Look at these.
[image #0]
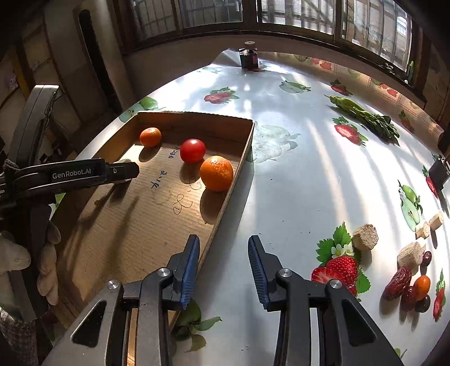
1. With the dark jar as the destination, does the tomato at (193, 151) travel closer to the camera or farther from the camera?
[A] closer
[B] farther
B
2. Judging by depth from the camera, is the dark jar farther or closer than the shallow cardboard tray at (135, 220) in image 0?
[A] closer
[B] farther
B
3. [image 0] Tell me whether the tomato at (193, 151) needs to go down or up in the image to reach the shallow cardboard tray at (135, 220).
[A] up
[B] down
B
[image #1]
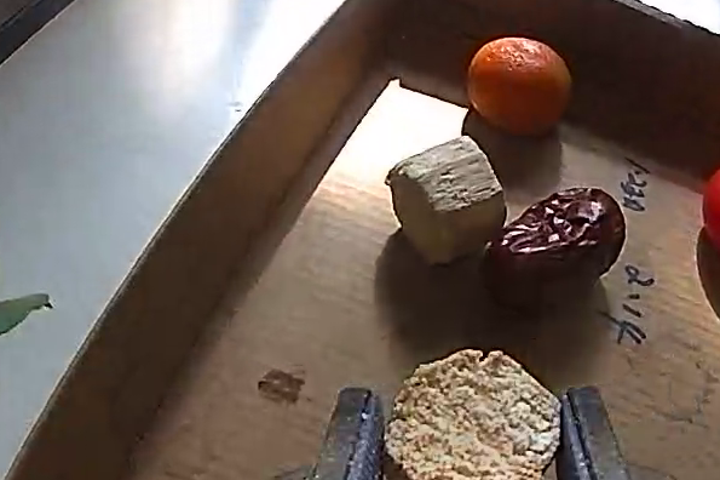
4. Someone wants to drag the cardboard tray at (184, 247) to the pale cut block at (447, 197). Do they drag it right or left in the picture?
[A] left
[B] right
B
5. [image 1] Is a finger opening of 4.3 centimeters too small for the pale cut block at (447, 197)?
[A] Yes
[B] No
B
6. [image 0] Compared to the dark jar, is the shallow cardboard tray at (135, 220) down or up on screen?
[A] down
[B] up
A
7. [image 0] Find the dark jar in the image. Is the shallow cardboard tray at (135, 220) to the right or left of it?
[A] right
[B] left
B
